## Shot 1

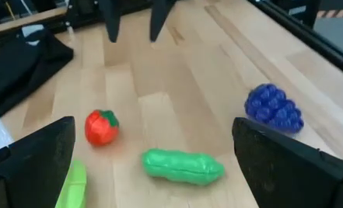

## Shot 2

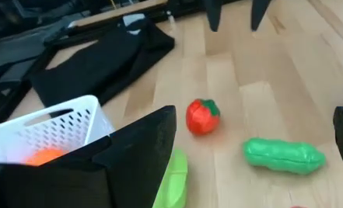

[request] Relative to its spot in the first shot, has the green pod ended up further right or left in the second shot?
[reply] right
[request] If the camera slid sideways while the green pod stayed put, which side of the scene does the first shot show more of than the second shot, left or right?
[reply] right
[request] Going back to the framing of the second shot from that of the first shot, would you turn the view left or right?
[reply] left
